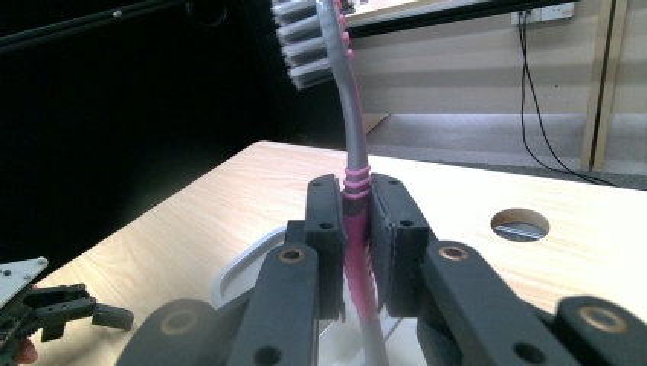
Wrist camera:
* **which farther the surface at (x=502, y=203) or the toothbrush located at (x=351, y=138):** the surface at (x=502, y=203)
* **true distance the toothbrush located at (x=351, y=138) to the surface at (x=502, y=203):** 32.4 cm
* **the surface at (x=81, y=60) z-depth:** 109.9 cm
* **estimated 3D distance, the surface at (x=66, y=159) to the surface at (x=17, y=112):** 18.2 cm
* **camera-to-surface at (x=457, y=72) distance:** 138.8 cm
